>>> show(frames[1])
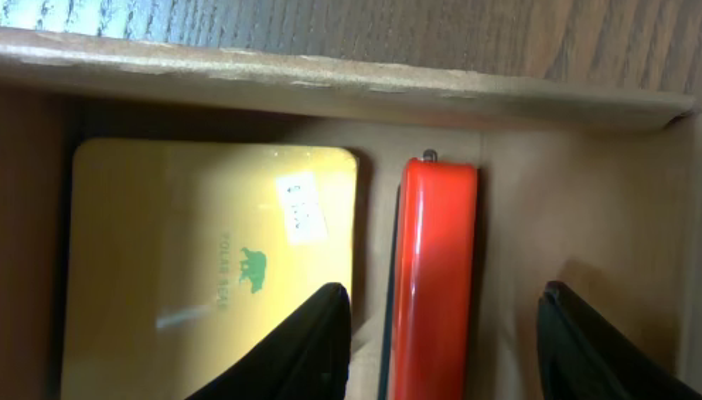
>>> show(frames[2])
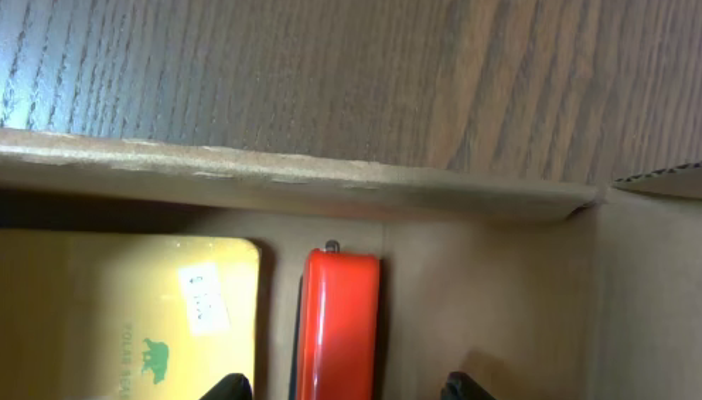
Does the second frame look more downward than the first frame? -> no
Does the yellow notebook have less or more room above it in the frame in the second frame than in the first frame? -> more
